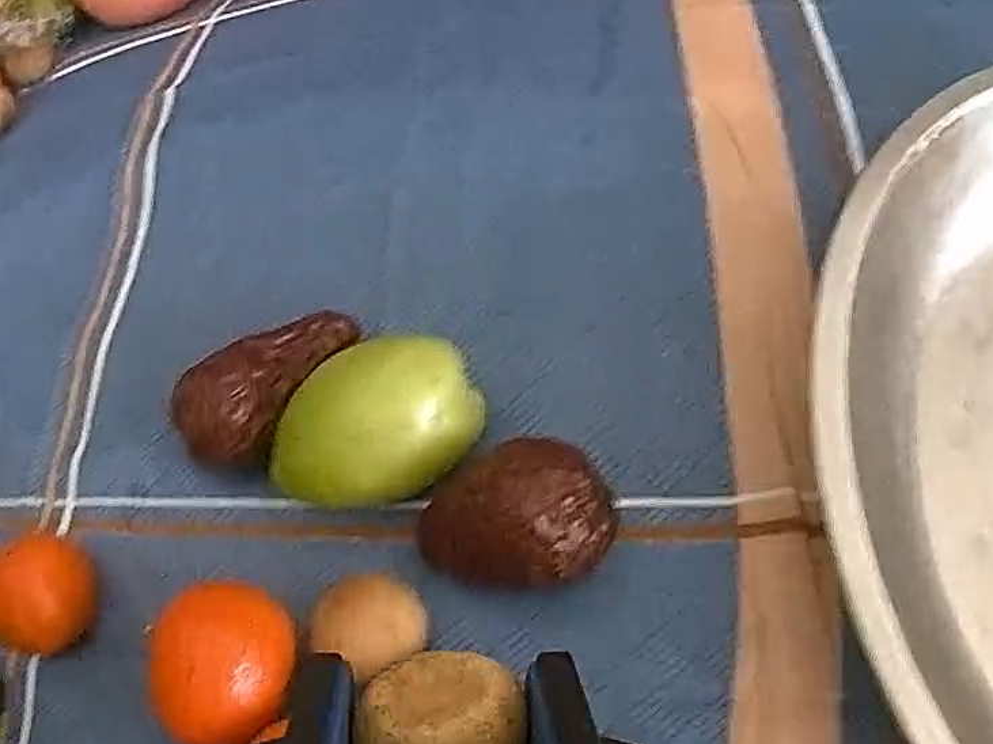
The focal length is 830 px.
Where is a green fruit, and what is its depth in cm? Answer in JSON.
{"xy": [391, 410], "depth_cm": 18.0}
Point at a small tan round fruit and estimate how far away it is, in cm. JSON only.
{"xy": [436, 729], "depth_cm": 10.0}
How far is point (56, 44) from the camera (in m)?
0.337
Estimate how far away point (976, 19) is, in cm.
20.2
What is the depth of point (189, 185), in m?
0.269
